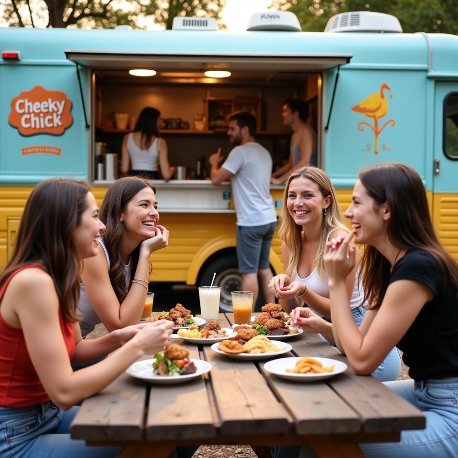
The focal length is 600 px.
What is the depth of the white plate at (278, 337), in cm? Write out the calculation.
Edge pixels: (233, 331), (303, 332)
Real size ≈ 31.7 cm
Apparent size = √((303 − 233)² + (332 − 331)²) = 70 px
Depth = focal length × real size / apparent size = 600 × 31.7 / 70 = 271.7 cm
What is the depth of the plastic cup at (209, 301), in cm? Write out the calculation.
Edge pixels: (209, 286), (211, 319)
Real size ≈ 17.6 cm
Apparent size = √((211 − 209)² + (319 − 286)²) = 33 px
Depth = focal length × real size / apparent size = 600 × 17.6 / 33 = 320.0 cm
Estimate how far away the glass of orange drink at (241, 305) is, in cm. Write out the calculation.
Edge pixels: (242, 290), (242, 324)
Real size ≈ 16.9 cm
Apparent size = 324 − 290 = 34 px
Depth = focal length × real size / apparent size = 600 × 16.9 / 34 = 298.2 cm
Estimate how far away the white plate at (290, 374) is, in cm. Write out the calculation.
Edge pixels: (263, 368), (347, 368)
Real size ≈ 30.3 cm
Apparent size = 347 − 263 = 84 px
Depth = focal length × real size / apparent size = 600 × 30.3 / 84 = 216.4 cm
